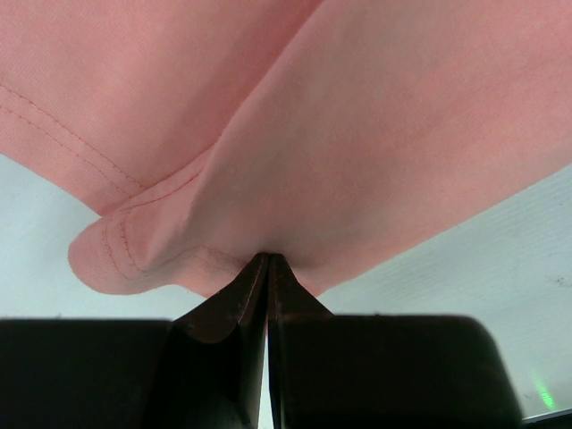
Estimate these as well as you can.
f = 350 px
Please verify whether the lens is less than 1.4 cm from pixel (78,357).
no
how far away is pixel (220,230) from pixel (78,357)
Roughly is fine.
10 cm
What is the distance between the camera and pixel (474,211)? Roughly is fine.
12 cm
